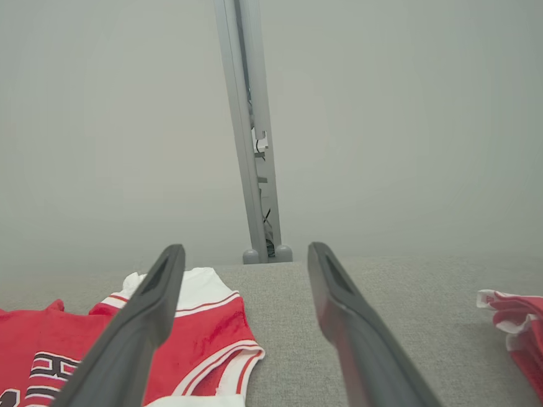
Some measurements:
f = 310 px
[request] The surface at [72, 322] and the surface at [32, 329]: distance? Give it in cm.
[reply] The surface at [32, 329] lies at a distance from the surface at [72, 322] of about 6.1 centimetres.
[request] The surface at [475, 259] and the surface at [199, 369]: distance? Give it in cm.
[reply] The surface at [199, 369] lies at a distance from the surface at [475, 259] of about 34.6 centimetres.
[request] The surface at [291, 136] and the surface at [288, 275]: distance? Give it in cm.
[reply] The surface at [288, 275] lies at a distance from the surface at [291, 136] of about 34.6 centimetres.
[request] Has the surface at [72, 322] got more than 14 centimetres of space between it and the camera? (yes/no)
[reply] Yes.
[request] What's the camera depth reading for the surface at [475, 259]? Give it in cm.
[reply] Looking through the camera, the surface at [475, 259] is about 38.6 centimetres away.
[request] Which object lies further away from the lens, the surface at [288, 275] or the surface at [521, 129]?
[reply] Of the surface at [288, 275] and the surface at [521, 129], the camera is farther from the surface at [521, 129].
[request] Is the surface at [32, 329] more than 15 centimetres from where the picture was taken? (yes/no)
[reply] Yes.
